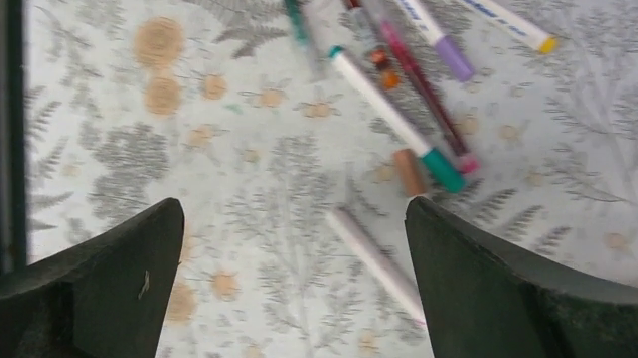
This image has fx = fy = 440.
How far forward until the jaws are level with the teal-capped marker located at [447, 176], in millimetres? 81 mm in the pointing direction.
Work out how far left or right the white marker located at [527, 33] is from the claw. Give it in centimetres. 14.7 cm right to line up with the white marker located at [527, 33].
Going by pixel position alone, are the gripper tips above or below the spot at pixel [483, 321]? In the picture, the gripper tips are above the spot at pixel [483, 321].
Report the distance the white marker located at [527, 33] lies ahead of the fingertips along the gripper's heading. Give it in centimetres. About 15.2 cm along the axis.
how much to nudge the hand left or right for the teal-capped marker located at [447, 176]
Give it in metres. It comes to 0.095 m right.
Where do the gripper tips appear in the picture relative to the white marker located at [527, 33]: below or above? The gripper tips appear below the white marker located at [527, 33] in the picture.
